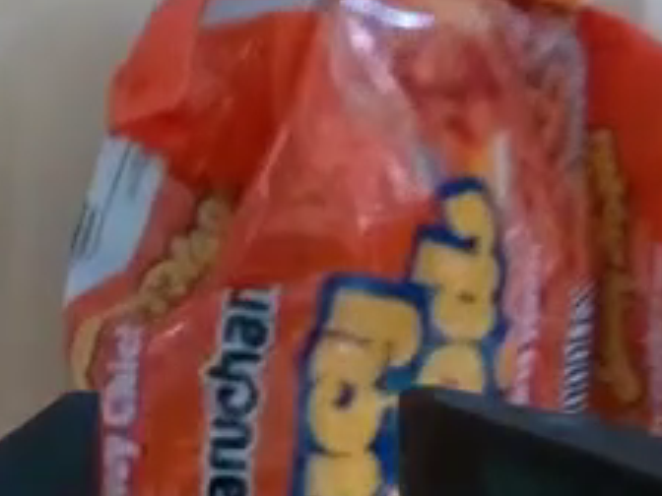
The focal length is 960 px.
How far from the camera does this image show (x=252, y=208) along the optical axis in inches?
5.33

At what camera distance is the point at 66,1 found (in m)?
0.166

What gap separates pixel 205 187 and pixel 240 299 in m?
0.018

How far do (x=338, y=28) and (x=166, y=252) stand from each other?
41 millimetres

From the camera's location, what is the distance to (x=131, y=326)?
0.441 ft

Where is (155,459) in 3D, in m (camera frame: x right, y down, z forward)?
(-0.025, 0.029, 0.131)

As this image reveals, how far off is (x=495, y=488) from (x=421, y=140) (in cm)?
7.5

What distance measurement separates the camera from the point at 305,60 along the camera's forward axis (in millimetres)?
139

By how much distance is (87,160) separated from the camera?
169mm

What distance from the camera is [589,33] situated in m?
0.198

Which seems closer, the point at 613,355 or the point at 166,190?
the point at 166,190

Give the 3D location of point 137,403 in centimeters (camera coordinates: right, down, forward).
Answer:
(-2.7, 2.2, 13.1)

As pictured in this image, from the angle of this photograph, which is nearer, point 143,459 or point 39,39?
point 143,459

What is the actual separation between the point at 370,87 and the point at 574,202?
2.35 inches

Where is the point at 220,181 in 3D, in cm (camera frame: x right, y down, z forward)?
(-1.7, -1.0, 13.9)

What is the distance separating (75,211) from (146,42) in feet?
0.129

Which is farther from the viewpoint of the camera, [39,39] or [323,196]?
[39,39]

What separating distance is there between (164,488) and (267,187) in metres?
0.045

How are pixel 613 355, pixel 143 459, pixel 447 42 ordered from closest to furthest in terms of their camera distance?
pixel 143 459 < pixel 447 42 < pixel 613 355

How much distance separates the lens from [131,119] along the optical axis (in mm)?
140

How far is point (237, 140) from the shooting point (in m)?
0.138

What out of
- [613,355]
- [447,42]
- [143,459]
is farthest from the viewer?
[613,355]

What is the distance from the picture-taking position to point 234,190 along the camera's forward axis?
0.139 metres
